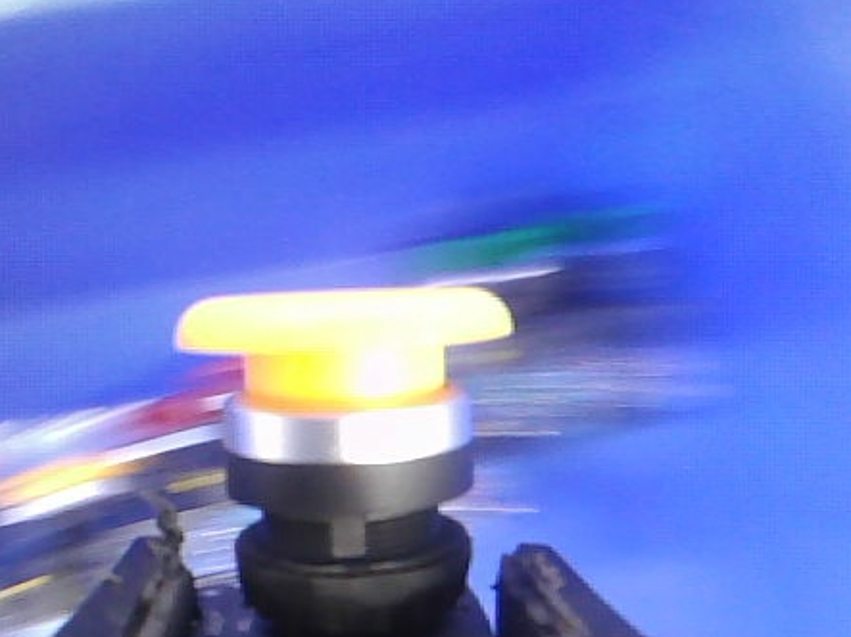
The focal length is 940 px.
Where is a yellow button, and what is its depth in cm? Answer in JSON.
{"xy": [344, 348], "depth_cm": 9.5}
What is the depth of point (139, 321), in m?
0.366
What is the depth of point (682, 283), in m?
0.340
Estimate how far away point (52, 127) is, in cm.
27.1
